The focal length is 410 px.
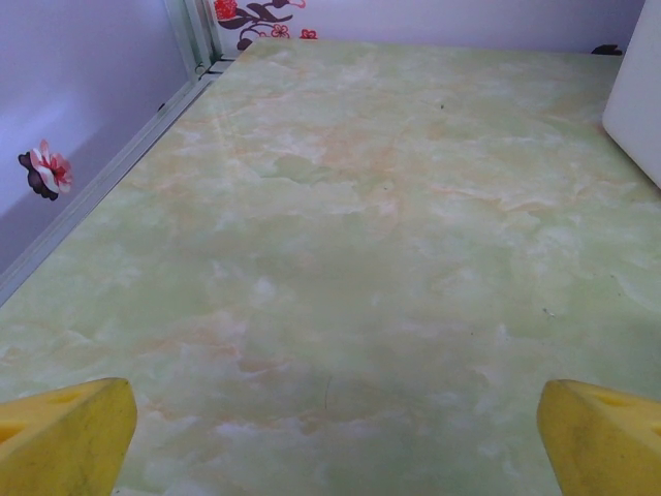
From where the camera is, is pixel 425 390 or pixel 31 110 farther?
pixel 31 110

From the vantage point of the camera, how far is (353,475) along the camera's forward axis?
0.15 m

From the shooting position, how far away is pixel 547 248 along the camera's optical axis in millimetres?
215

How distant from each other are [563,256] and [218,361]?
180 millimetres

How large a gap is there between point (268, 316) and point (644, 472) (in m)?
0.15

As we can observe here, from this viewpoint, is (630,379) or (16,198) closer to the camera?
(630,379)

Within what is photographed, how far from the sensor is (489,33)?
15.08 inches

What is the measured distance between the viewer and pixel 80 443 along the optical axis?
0.08m

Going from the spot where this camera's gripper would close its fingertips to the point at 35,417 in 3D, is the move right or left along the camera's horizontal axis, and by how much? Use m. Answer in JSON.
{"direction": "left", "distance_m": 0.054}

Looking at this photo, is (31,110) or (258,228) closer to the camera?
(258,228)

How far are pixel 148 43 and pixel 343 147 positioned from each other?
247 millimetres

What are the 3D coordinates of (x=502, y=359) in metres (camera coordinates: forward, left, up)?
(0.175, -0.075, -0.048)

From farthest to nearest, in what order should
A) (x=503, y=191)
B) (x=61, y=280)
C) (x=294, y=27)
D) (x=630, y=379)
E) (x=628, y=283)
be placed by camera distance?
(x=294, y=27), (x=503, y=191), (x=61, y=280), (x=628, y=283), (x=630, y=379)

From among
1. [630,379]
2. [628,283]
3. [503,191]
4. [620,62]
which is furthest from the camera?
[620,62]

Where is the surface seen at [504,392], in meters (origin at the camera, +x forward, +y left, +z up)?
(0.165, -0.071, -0.059)

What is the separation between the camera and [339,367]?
0.18m

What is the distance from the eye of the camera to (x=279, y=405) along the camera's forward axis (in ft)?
0.55

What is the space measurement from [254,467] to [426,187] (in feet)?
0.59

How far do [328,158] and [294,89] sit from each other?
108 mm

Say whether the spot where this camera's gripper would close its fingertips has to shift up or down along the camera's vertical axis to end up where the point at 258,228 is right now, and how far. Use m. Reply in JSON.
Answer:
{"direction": "up", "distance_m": 0.041}

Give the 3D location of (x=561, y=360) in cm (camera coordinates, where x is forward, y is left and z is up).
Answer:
(17.3, -9.9, -4.8)

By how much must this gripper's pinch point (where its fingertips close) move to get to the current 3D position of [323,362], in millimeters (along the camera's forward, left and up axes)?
(84, 4, -21)

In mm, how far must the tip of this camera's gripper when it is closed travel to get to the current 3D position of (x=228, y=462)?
88

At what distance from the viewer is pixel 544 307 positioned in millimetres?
191

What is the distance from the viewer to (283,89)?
0.35 metres

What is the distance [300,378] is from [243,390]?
25mm

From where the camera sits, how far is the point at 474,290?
0.654ft
